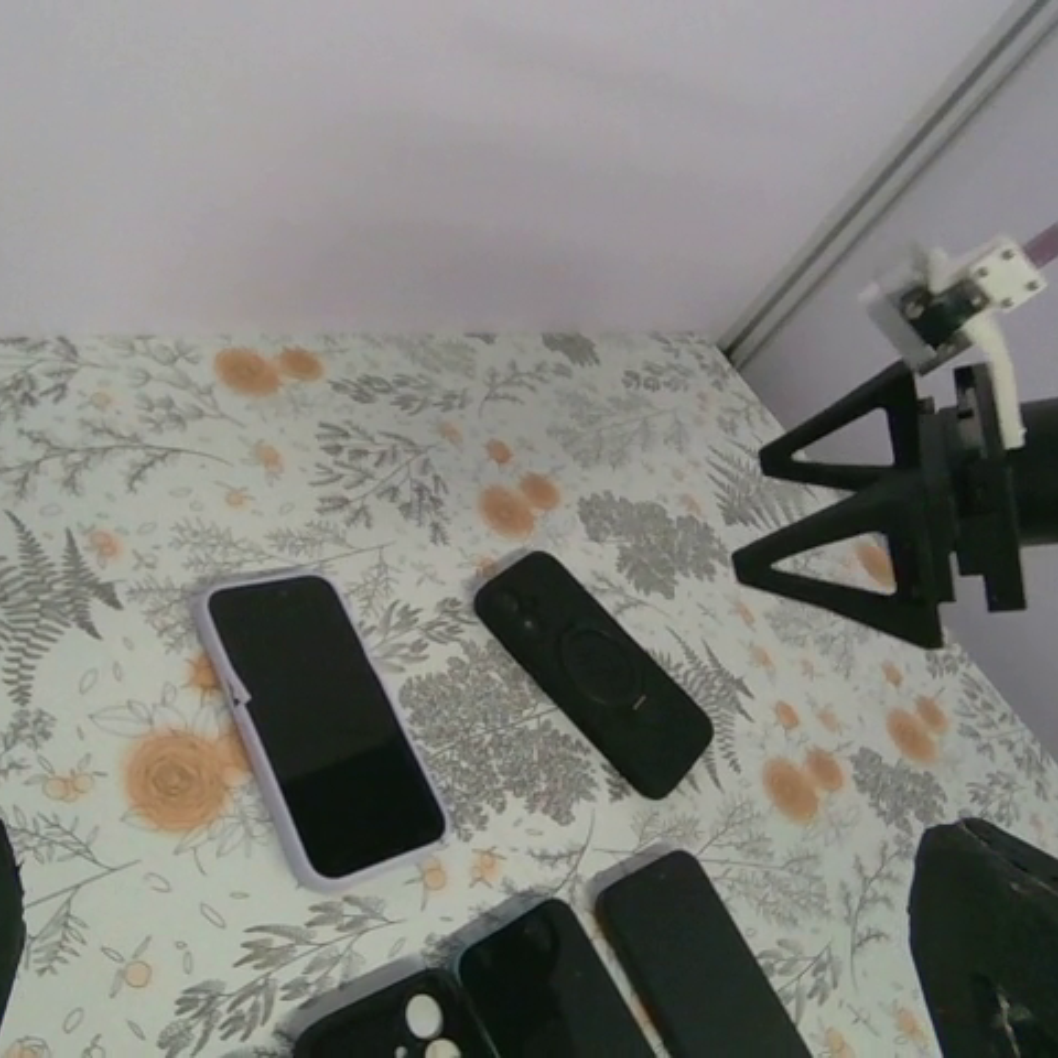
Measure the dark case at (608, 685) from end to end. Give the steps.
True size ≈ 15.2 cm
Edge pixels: (502, 570), (688, 771)
Size in the image = sqrt((688 - 502)^2 + (771 - 570)^2) = 274 px
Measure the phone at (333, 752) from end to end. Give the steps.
True size ≈ 14.8 cm
Edge pixels: (265, 578), (379, 867)
Size in the image = sqrt((379 - 265)^2 + (867 - 578)^2) = 311 px
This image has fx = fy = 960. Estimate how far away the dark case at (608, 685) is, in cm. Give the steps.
Depth = focal length * true size / size in the image = 960 * 15.2 / 274 = 53.3 cm
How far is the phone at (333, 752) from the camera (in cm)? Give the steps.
Depth = focal length * true size / size in the image = 960 * 14.8 / 311 = 45.7 cm
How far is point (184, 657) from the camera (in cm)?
43.6
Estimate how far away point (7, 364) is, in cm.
49.2
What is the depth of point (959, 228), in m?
0.781
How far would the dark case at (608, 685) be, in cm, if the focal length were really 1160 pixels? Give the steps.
Depth = focal length * true size / size in the image = 1160 * 15.2 / 274 = 64.4 cm
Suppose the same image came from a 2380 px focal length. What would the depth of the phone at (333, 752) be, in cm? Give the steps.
Depth = focal length * true size / size in the image = 2380 * 14.8 / 311 = 113.3 cm
